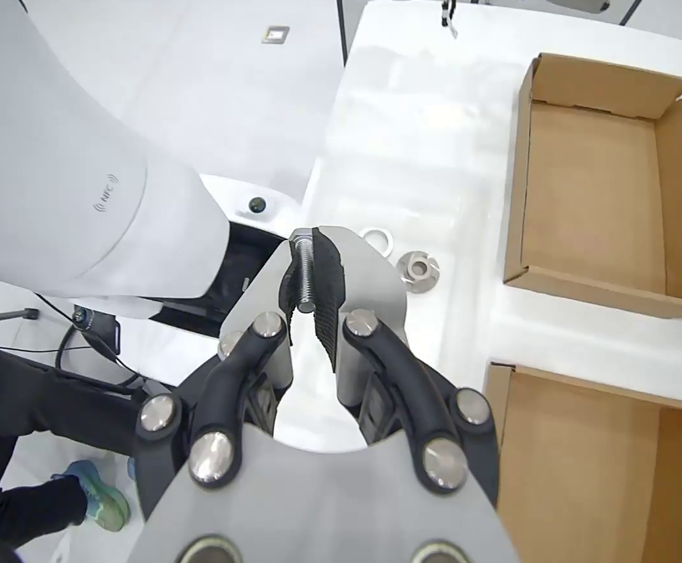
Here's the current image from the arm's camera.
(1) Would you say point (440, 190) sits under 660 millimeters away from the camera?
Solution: Yes.
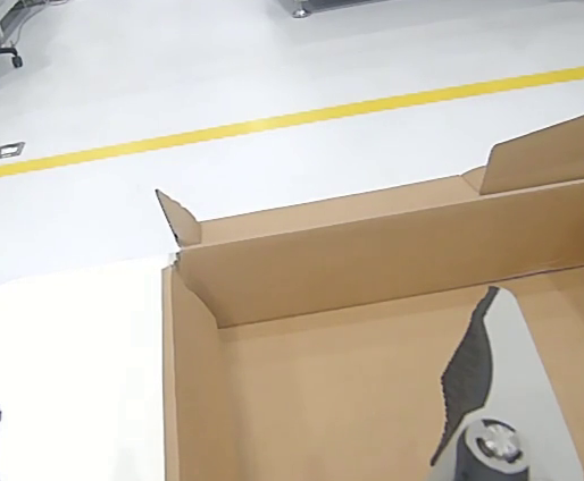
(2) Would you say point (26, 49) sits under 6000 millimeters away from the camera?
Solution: Yes.
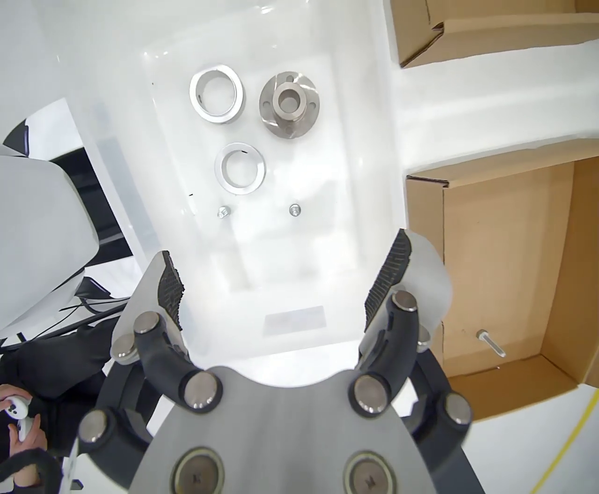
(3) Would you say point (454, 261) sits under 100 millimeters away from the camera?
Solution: No.
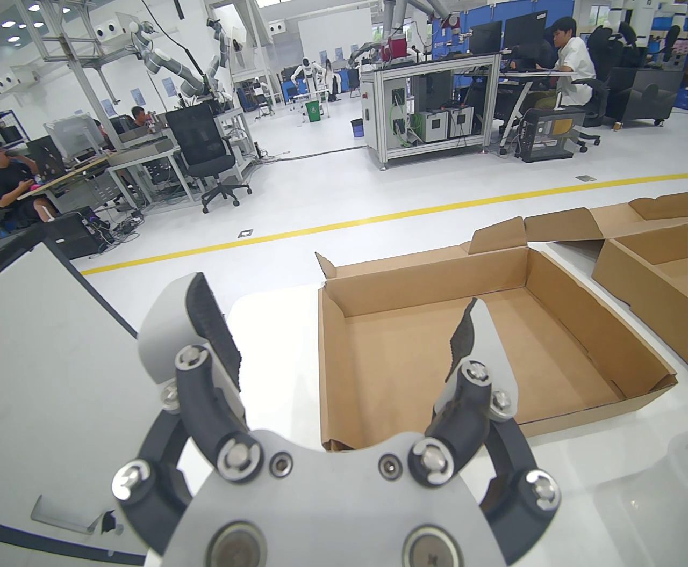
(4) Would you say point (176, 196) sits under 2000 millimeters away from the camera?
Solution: No.
